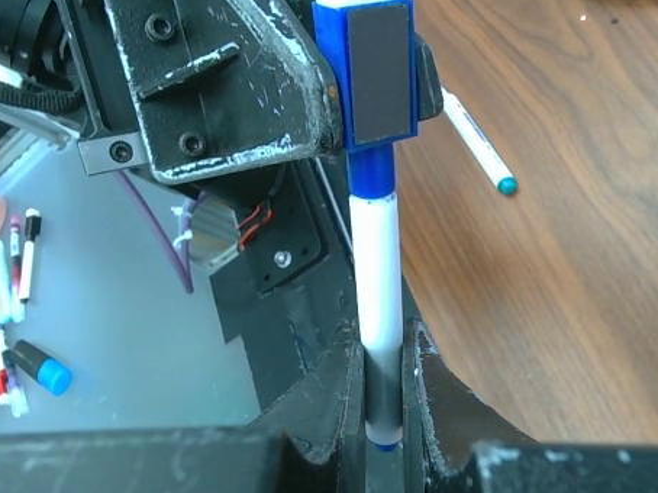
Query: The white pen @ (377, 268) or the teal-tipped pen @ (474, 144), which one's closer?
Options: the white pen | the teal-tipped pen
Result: the white pen
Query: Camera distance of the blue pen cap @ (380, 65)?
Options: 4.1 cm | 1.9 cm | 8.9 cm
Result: 8.9 cm
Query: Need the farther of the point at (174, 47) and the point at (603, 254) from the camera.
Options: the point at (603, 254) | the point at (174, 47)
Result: the point at (603, 254)
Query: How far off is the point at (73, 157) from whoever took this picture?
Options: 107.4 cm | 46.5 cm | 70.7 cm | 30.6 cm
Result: 70.7 cm
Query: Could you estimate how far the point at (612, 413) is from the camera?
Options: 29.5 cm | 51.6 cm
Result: 29.5 cm
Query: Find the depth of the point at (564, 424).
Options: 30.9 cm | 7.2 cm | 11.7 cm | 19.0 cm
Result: 30.9 cm
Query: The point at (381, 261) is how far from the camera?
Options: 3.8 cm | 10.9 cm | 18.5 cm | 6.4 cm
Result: 10.9 cm
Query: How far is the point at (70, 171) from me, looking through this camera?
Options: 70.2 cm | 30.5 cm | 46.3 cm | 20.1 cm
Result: 70.2 cm
